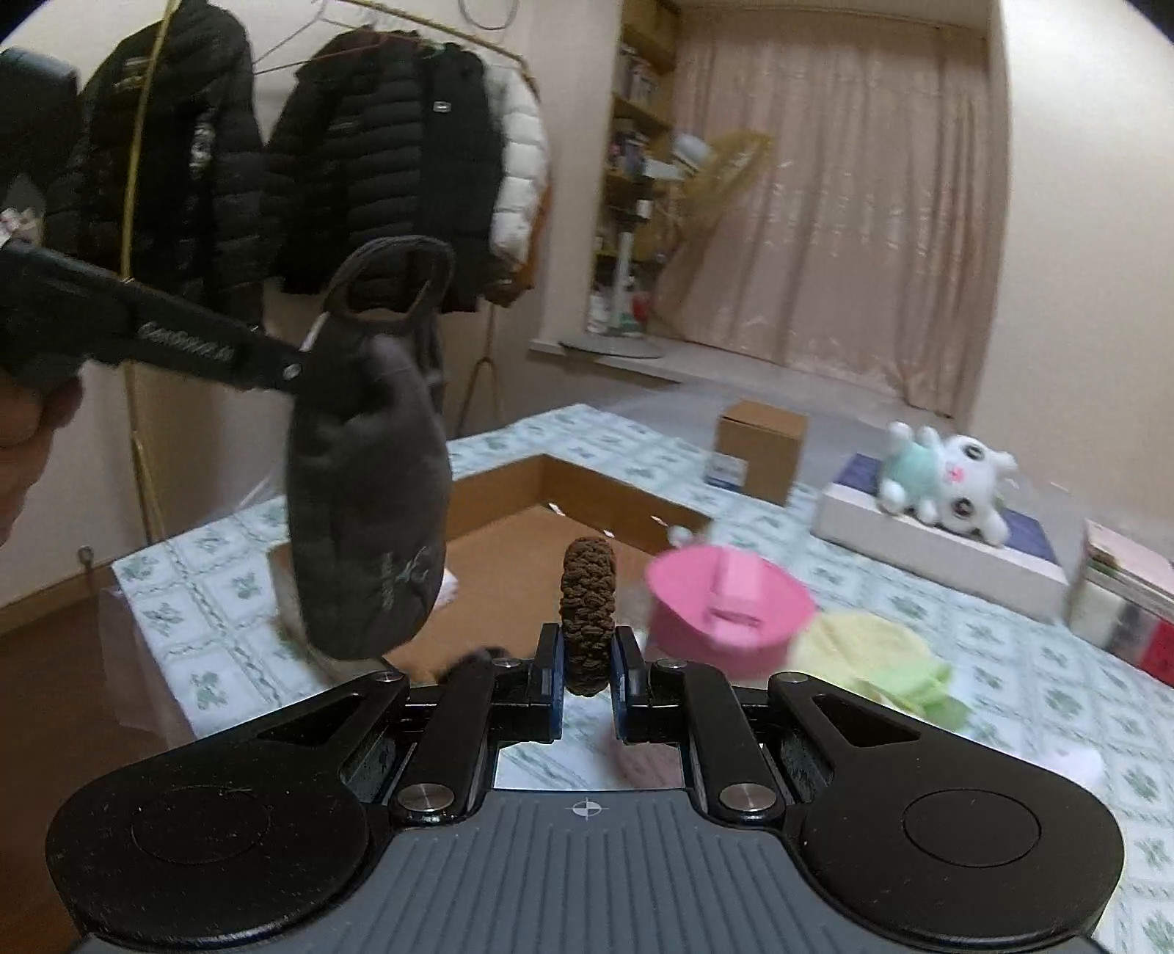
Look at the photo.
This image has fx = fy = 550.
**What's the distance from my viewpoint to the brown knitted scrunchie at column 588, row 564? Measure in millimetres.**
Roughly 140 millimetres.

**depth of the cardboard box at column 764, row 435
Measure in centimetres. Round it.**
Close to 73 centimetres.

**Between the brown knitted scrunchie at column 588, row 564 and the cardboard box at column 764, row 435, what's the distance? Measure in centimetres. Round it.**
It's about 65 centimetres.

